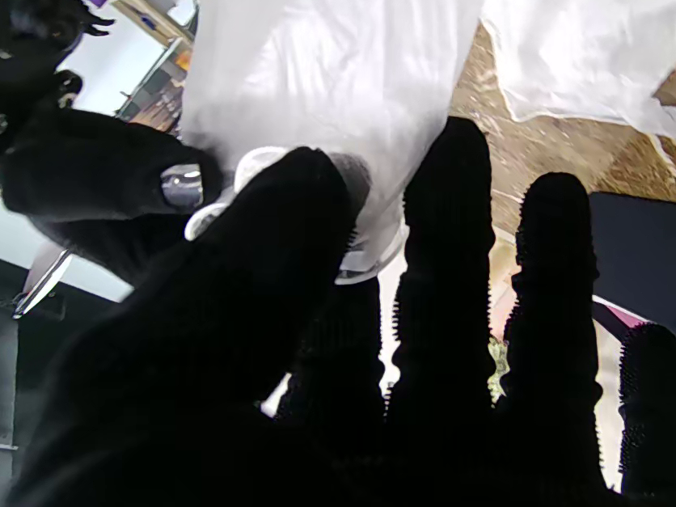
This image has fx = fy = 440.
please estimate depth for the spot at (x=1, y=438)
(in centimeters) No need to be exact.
Its depth is about 241 centimeters.
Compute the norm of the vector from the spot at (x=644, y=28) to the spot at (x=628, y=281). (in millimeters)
approx 141 millimeters
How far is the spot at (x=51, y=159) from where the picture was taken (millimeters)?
Looks like 165 millimeters.
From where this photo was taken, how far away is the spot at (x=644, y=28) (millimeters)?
It's roughly 151 millimeters from the lens.
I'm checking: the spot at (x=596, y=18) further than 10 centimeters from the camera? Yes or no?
Yes
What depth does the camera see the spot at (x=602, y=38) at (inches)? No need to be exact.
The spot at (x=602, y=38) sits about 7 inches away.
